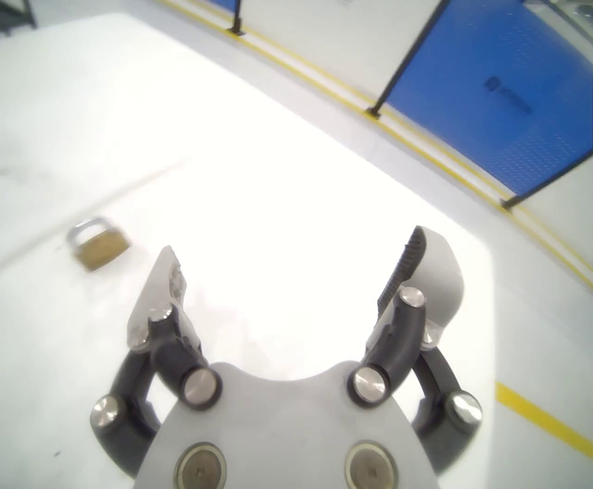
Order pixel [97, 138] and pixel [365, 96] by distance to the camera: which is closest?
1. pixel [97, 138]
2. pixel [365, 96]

1. pixel [97, 138]

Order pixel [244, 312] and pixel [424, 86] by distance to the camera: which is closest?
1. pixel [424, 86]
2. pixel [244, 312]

2. pixel [244, 312]

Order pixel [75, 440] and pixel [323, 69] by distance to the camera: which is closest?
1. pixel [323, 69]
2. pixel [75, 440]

2. pixel [75, 440]

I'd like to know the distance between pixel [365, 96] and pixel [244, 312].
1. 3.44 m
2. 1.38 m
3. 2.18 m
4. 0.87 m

3. 2.18 m

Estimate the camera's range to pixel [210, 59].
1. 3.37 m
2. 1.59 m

2. 1.59 m

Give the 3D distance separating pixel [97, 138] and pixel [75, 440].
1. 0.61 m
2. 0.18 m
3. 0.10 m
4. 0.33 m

4. 0.33 m

